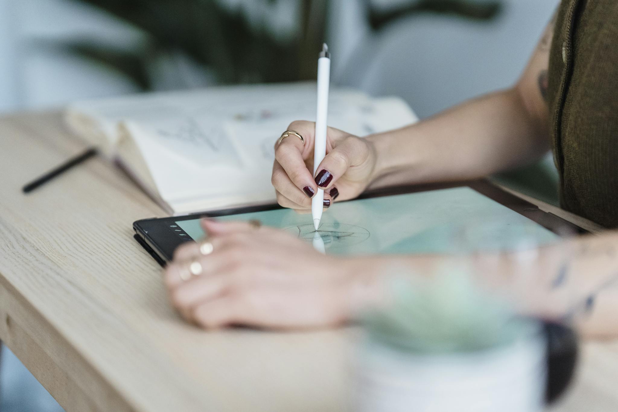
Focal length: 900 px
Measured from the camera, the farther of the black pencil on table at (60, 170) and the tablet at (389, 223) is the black pencil on table.
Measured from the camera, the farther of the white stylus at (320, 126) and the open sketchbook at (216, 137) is the open sketchbook.
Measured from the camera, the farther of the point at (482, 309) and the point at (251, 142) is the point at (251, 142).
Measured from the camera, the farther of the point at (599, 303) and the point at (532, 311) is the point at (599, 303).
